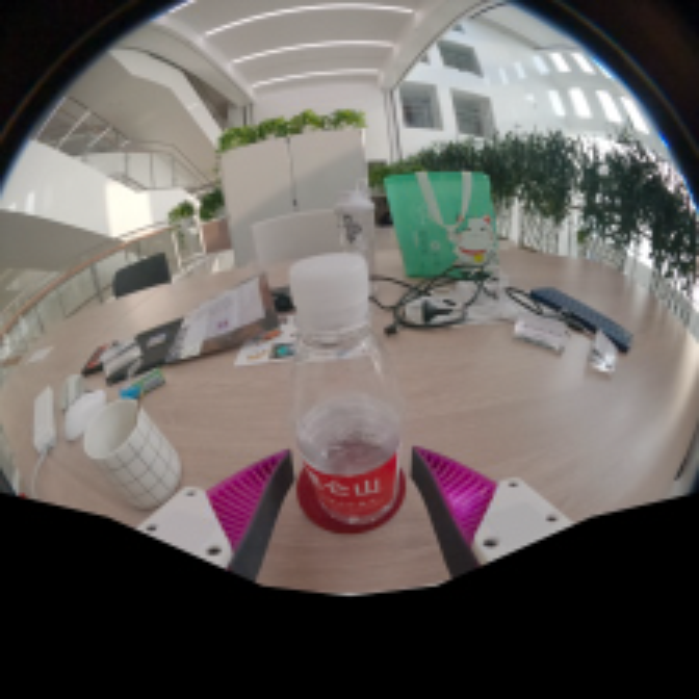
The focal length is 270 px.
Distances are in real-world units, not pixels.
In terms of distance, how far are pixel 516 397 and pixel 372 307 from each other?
1.010 feet

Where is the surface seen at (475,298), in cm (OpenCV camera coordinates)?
(24.2, -9.7, 48.5)

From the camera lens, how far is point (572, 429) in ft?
0.681

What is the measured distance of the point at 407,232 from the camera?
0.584 meters

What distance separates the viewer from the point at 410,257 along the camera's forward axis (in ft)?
2.013

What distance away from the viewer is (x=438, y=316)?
1.415 feet

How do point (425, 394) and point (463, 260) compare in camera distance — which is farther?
point (463, 260)

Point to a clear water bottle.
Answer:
(344,416)

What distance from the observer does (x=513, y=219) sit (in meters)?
2.482

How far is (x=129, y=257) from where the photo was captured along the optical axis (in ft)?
10.782

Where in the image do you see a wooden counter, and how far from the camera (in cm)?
(469,391), 28.6 cm

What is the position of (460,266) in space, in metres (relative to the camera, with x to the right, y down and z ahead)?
(0.257, -0.191, 0.587)

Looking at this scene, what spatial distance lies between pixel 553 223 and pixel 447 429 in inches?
109.24

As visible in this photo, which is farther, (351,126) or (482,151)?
(482,151)

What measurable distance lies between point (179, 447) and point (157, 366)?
0.710 feet

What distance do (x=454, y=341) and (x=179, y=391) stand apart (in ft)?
1.309

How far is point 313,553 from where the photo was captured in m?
0.151

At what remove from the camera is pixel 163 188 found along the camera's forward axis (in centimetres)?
365.6

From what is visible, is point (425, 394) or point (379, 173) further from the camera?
point (379, 173)
